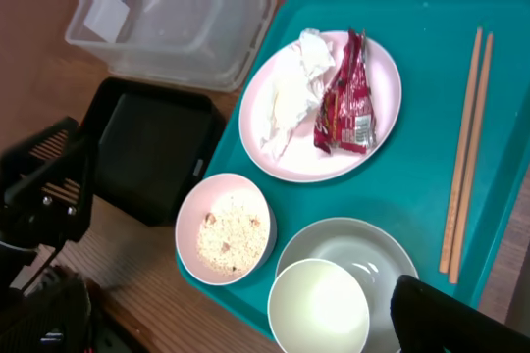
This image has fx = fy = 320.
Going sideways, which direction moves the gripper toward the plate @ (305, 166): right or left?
Right.
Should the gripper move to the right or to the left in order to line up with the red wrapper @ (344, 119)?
Right.
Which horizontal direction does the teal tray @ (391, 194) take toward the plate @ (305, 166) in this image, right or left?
Left.
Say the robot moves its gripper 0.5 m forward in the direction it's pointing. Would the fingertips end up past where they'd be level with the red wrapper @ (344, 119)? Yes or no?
Yes.
